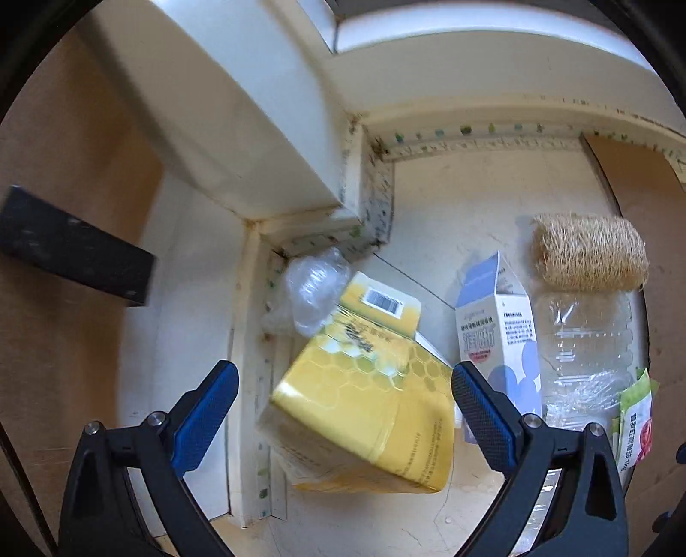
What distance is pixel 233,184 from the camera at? 0.148 m
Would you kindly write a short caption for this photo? A robot gripper reaches over assorted packaging lying on a pale surface.
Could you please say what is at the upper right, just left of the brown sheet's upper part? It is a tan, fibrous, roll-shaped object that looks a bit like a loofah.
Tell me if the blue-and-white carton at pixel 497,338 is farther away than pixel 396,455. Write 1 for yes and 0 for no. 1
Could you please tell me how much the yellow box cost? Sorry, the photo doesn't show that.
